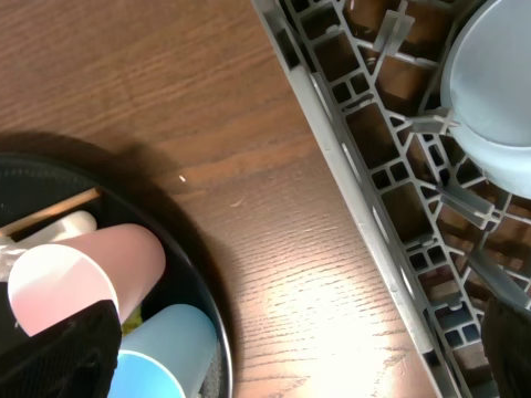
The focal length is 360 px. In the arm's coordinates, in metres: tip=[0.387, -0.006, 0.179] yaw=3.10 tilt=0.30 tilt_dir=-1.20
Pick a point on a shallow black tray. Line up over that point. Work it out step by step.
Shallow black tray: pixel (4, 186)
Going straight down, the gripper lands at: (330, 204)
Error right in the picture ≈ -0.281 m
Error up in the picture ≈ 0.008 m
Picture right, in the arm's axes = (cos(yaw), sin(yaw)) = (cos(3.10), sin(3.10)) = (-0.999, 0.042)
Picture up, in the arm's axes = (-sin(yaw), cos(yaw)) = (-0.042, -0.999)
Move = error right × picture right + error up × picture up = -0.281 × (-0.999, 0.042) + 0.008 × (-0.042, -0.999) = (0.280, -0.020) m
Target = tip + move = (0.387, -0.006) + (0.280, -0.020) = (0.667, -0.026) m
Length of the move = √(0.280² + (-0.020)²) = 0.281 m
Lined up before the move (within 0.02 m)? 0.281 ≥ 0.02, so no
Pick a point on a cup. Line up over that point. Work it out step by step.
Cup: pixel (105, 264)
Going straight down, the gripper lands at: (330, 204)
Error right in the picture ≈ -0.135 m
Error up in the picture ≈ -0.028 m
Picture right, in the arm's axes = (cos(yaw), sin(yaw)) = (cos(3.10), sin(3.10)) = (-0.999, 0.042)
Picture up, in the arm's axes = (-sin(yaw), cos(yaw)) = (-0.042, -0.999)
Move = error right × picture right + error up × picture up = -0.135 × (-0.999, 0.042) + (-0.028) × (-0.042, -0.999) = (0.136, 0.022) m
Target = tip + move = (0.387, -0.006) + (0.136, 0.022) = (0.523, 0.016) m
Length of the move = √(0.136² + 0.022²) = 0.138 m
Lined up before the move (within 0.02 m)? 0.138 ≥ 0.02, so no
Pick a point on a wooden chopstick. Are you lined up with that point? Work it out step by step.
Wooden chopstick: pixel (90, 194)
Going straight down, the gripper lands at: (330, 204)
Error right in the picture ≈ -0.193 m
Error up in the picture ≈ 0.005 m
Picture right, in the arm's axes = (cos(yaw), sin(yaw)) = (cos(3.10), sin(3.10)) = (-0.999, 0.042)
Picture up, in the arm's axes = (-sin(yaw), cos(yaw)) = (-0.042, -0.999)
Move = error right × picture right + error up × picture up = -0.193 × (-0.999, 0.042) + 0.005 × (-0.042, -0.999) = (0.193, -0.013) m
Target = tip + move = (0.387, -0.006) + (0.193, -0.013) = (0.580, -0.019) m
Length of the move = √(0.193² + (-0.013)²) = 0.193 m
Lined up (within 0.02 m)? 0.193 ≥ 0.02, so no
